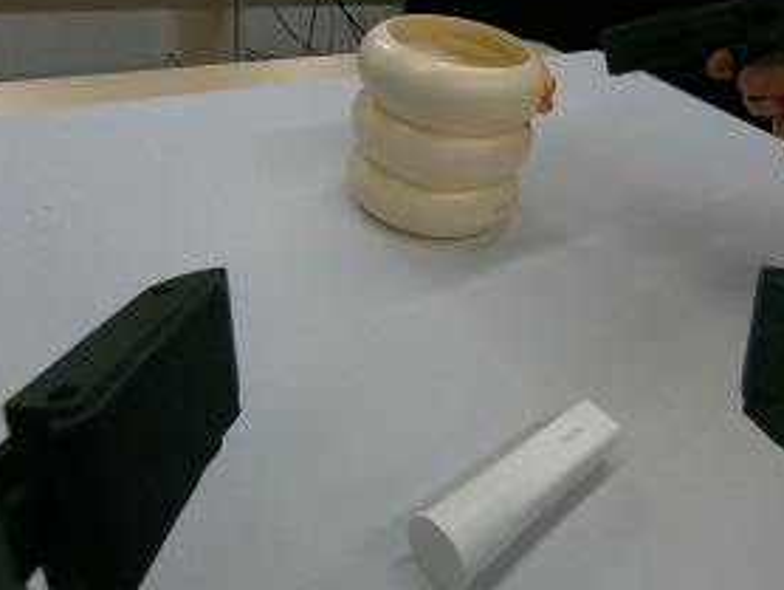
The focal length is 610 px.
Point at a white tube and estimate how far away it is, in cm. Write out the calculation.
Position in the image: (514, 492)
Endpoints: (488, 466), (536, 518)
Size in the image = √((536 - 488)² + (518 - 466)²) = 71 px
True size ≈ 2.3 cm
Depth = focal length × true size / size in the image = 610 × 2.3 / 71 = 19.8 cm
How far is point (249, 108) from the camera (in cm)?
43.5
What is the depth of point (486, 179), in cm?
32.1
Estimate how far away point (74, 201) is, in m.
0.315
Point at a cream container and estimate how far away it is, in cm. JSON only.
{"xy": [446, 125], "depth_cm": 29.8}
